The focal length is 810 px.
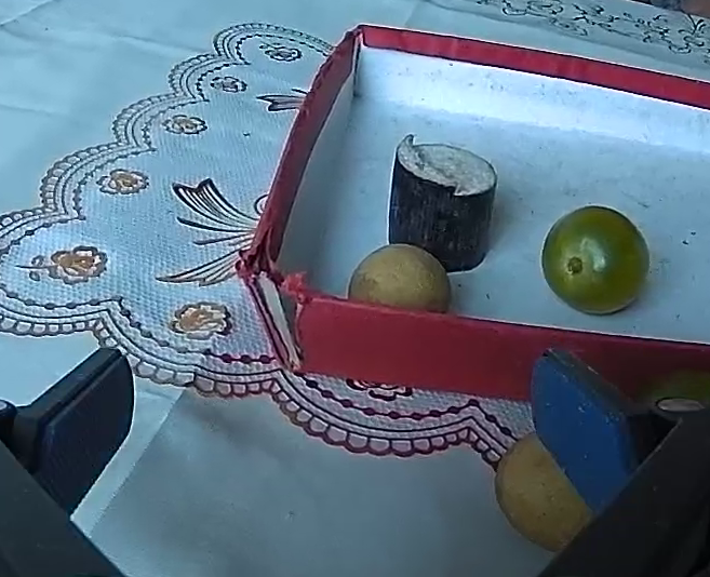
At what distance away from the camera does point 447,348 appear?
20.0 centimetres

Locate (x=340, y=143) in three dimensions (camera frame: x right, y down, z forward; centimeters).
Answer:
(-0.6, -5.8, 32.1)

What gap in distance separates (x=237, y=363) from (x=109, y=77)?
0.20m

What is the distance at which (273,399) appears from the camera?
0.681 feet

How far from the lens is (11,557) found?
0.07m

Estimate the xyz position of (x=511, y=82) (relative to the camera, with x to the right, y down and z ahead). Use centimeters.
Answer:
(7.1, -9.2, 35.3)

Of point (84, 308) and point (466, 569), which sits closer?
point (466, 569)

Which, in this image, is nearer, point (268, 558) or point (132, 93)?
point (268, 558)

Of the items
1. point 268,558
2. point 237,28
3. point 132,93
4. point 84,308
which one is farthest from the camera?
point 237,28

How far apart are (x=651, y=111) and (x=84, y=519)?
302 mm

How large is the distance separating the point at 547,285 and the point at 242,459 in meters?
0.12

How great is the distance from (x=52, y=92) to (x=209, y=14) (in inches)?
5.52

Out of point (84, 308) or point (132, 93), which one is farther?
point (132, 93)

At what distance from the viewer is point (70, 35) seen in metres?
0.39

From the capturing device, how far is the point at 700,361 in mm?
194

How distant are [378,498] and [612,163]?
0.21m

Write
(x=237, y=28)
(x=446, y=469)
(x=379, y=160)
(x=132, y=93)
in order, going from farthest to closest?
(x=237, y=28) > (x=132, y=93) > (x=379, y=160) > (x=446, y=469)

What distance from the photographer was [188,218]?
0.889 feet

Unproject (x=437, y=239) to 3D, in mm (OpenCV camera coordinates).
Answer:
(26, -15, 253)

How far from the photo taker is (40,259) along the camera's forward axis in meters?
0.24

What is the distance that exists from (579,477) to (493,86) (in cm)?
26.5

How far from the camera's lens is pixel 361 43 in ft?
1.13

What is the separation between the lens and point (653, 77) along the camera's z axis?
0.35 m
